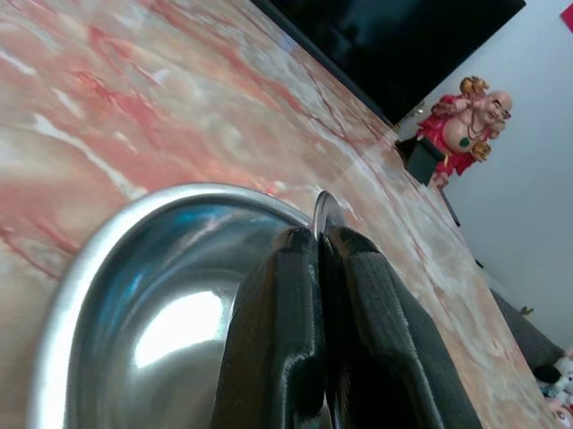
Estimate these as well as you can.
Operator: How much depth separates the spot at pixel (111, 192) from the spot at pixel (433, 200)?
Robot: about 0.503 metres
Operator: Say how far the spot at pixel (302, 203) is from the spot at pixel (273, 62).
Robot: about 0.320 metres
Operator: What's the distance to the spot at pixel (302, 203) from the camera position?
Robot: about 0.320 metres
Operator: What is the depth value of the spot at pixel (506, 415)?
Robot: about 0.328 metres
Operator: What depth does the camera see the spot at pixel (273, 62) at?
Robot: about 0.549 metres
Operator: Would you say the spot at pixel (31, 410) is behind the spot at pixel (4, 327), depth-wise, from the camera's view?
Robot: no
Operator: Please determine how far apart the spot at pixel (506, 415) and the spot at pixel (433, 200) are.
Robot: about 0.426 metres
